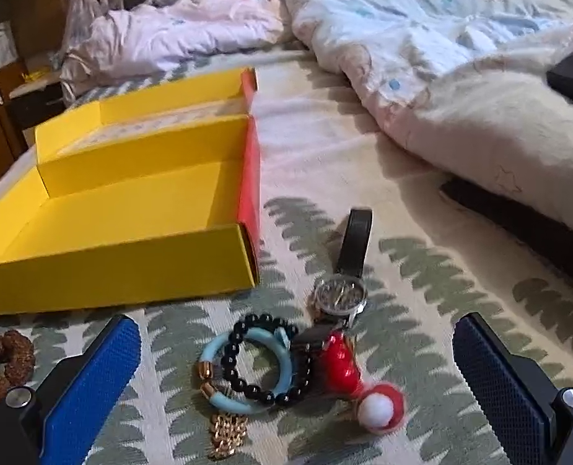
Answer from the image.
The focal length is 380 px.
Pick the nearer of point column 210, row 132 and point column 54, row 246. Answer in a sentence.
Answer: Comparing point column 210, row 132 with point column 54, row 246, the nearer to the camera is point column 54, row 246.
Depth to point column 570, row 76, please. (Unit: m) Answer in a sentence.
Answer: From the lens, point column 570, row 76 is about 0.27 meters away.
For point column 84, row 187 and point column 80, row 395, which is farther from the camera? Answer in a sentence.
Answer: Of the two, point column 84, row 187 and point column 80, row 395, the farther is point column 84, row 187.
Which object lies further away from the lens, point column 59, row 382 or point column 235, row 5? Answer in a sentence.
Answer: Between point column 59, row 382 and point column 235, row 5, the greater distance from the camera belongs to point column 235, row 5.
